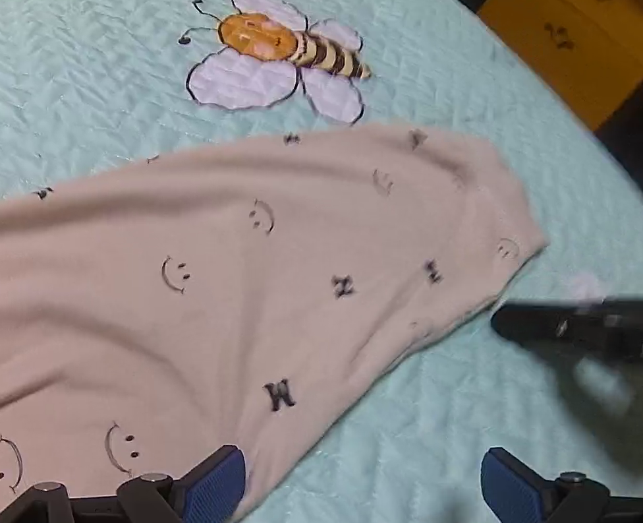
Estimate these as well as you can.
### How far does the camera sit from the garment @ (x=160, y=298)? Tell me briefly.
The depth is 16.4 cm.

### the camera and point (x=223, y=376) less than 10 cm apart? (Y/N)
N

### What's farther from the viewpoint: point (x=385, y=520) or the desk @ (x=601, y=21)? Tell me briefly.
The desk @ (x=601, y=21) is the more distant one.

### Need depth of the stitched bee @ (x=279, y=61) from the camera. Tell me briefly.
Depth: 29.9 cm.

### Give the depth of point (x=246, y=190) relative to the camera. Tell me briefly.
Roughly 21.0 cm.

